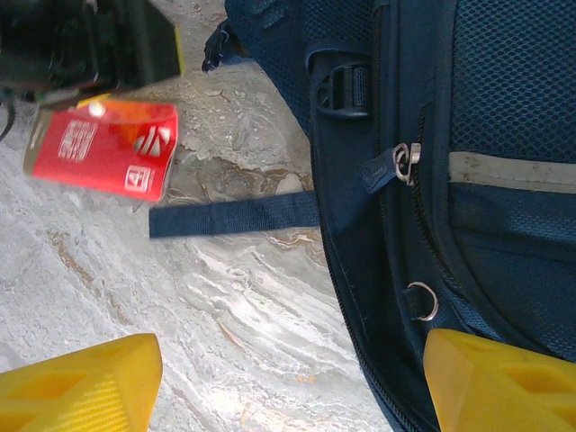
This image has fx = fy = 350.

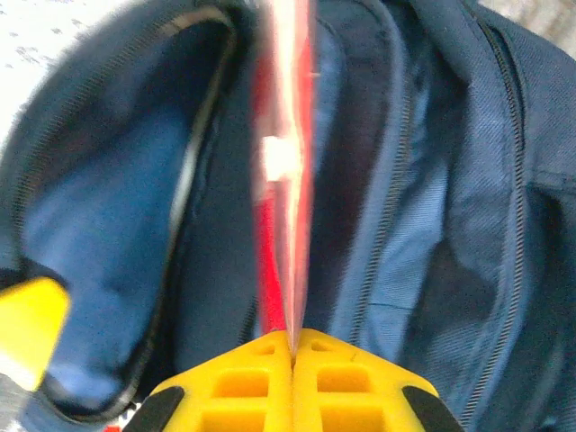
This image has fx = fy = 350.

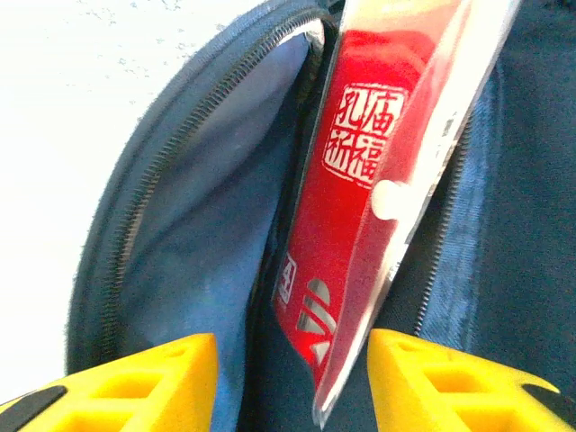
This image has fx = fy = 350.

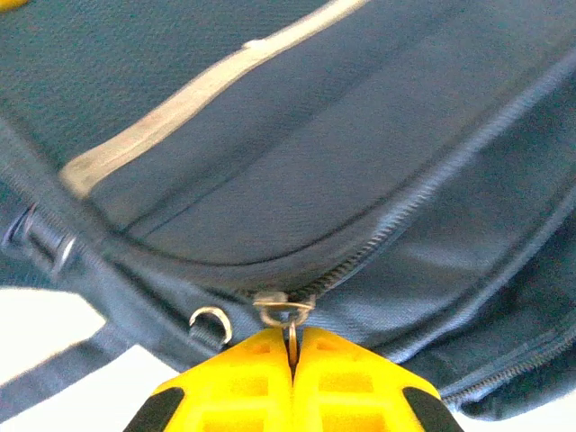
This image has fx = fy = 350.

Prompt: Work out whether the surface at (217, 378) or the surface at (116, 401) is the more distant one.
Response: The surface at (116, 401)

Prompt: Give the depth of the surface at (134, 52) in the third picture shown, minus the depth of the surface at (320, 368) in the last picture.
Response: 42.0 cm

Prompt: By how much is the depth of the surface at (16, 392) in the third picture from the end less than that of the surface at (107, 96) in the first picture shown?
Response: 9.1 cm

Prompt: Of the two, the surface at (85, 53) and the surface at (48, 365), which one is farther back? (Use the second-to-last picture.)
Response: The surface at (48, 365)

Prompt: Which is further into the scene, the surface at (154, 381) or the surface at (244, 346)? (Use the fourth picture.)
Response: The surface at (154, 381)

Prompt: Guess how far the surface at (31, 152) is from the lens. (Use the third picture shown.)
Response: 57.6 cm

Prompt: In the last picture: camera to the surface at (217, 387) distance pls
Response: 6.6 cm

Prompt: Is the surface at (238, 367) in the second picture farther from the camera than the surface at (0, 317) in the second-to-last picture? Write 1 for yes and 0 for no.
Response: 0

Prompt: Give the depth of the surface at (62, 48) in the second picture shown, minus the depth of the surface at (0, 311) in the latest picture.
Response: 28.0 cm

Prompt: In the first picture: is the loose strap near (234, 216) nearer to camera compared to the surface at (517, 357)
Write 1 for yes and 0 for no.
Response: 0

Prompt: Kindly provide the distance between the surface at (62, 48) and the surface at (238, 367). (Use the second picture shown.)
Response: 62.8 cm

